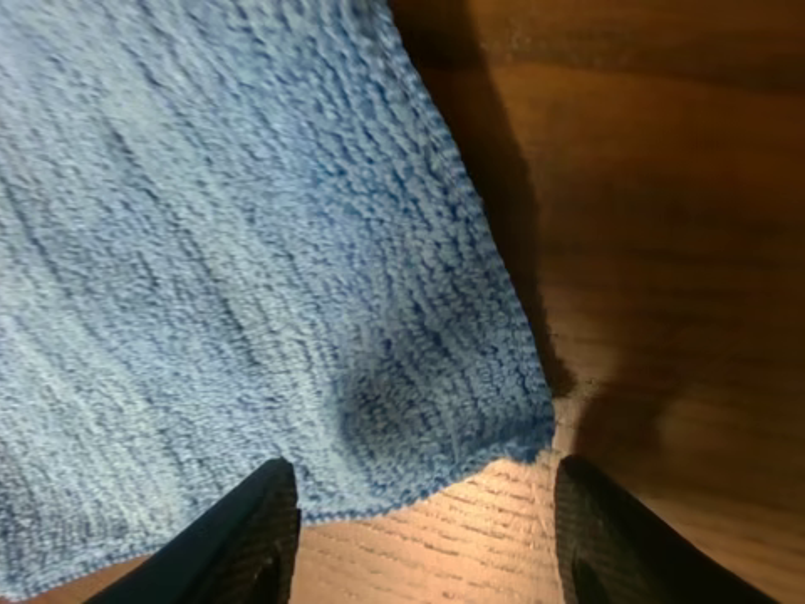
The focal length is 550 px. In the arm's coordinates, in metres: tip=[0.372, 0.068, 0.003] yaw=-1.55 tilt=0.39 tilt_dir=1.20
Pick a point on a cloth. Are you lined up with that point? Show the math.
Cloth: at (202, 294)
Going straight down, the gripper lands at: (440, 463)
Error right in the image: about -0.052 m
Error up in the image: about 0.029 m
Image right, in the arm's axes = (cos(yaw), sin(yaw)) = (cos(-1.55), sin(-1.55)) = (0.021, -1.000)
Image up, in the arm's axes = (-sin(yaw), cos(yaw)) = (1.000, 0.021)
Move = error right * image right + error up * image up = -0.052 * (0.021, -1.000) + 0.029 * (1.000, 0.021) = (0.028, 0.053) m
Target = tip + move = (0.372, 0.068) + (0.028, 0.053) = (0.400, 0.121) m
Length of the move = sqrt(0.028^2 + 0.053^2) = 0.060 m
Lined up (within 0.02 m)? 0.060 >= 0.02, so no
